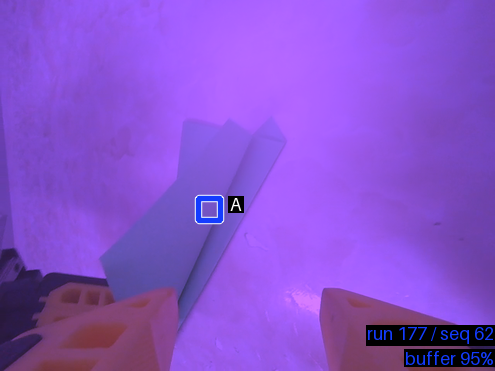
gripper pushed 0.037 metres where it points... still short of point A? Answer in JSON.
{"value": true}
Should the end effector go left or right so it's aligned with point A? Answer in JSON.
{"value": "left"}
